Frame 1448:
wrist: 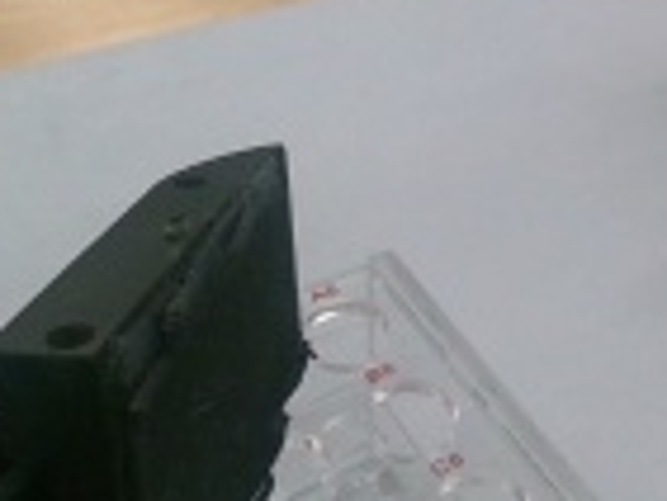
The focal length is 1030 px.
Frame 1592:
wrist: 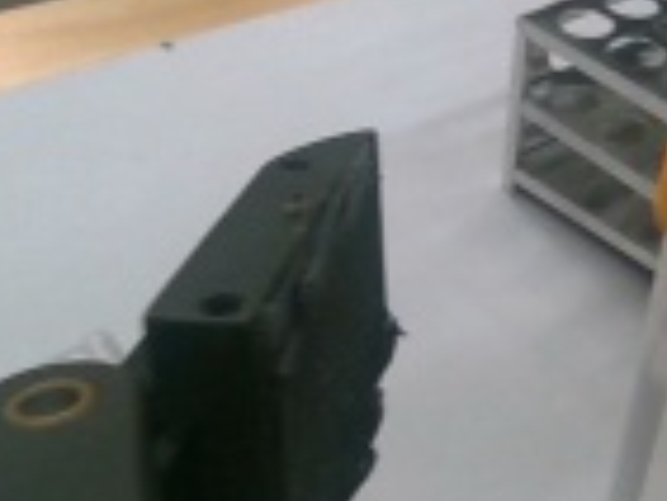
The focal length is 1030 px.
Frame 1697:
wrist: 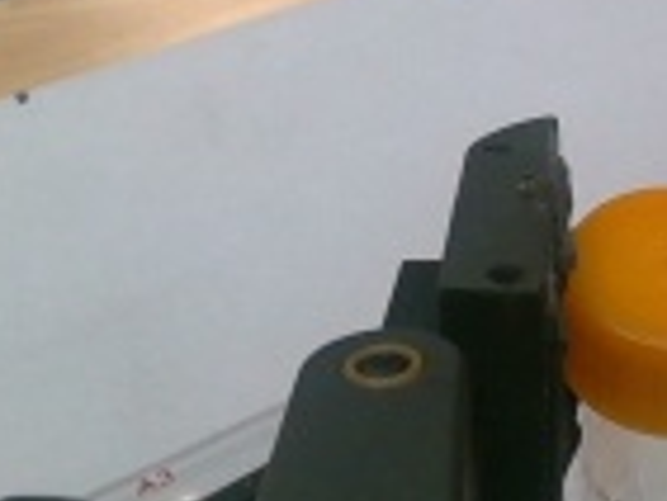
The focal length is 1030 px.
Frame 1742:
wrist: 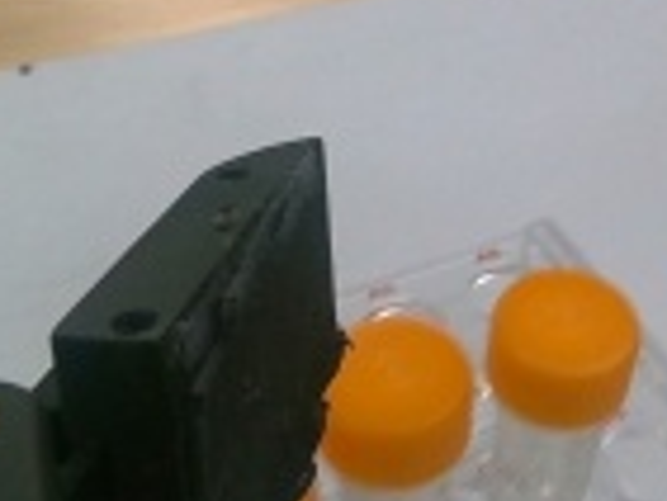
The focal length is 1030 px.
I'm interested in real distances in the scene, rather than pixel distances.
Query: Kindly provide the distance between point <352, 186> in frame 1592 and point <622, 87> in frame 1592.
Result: 23.7 cm
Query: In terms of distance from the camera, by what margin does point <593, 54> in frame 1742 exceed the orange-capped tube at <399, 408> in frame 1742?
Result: 27.1 cm
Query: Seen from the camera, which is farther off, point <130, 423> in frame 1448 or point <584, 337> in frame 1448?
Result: point <584, 337> in frame 1448
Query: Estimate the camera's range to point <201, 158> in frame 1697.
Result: 33.9 cm
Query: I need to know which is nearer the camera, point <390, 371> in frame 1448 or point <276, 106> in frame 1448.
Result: point <390, 371> in frame 1448
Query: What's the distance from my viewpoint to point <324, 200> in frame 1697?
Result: 31.8 cm
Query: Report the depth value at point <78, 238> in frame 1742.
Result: 33.6 cm
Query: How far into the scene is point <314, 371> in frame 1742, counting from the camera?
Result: 9.8 cm
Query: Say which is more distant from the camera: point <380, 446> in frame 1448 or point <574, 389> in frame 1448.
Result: point <574, 389> in frame 1448
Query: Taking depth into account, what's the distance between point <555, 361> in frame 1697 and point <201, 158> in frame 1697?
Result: 26.9 cm
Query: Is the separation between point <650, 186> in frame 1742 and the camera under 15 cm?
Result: no
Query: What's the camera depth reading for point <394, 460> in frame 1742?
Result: 13.2 cm
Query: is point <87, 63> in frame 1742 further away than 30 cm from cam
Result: yes
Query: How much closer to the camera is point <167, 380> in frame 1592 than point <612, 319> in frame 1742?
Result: 5.5 cm
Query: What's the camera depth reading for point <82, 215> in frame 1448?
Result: 34.2 cm
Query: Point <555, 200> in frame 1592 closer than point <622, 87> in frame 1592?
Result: no
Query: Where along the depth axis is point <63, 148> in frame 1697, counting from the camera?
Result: 35.0 cm
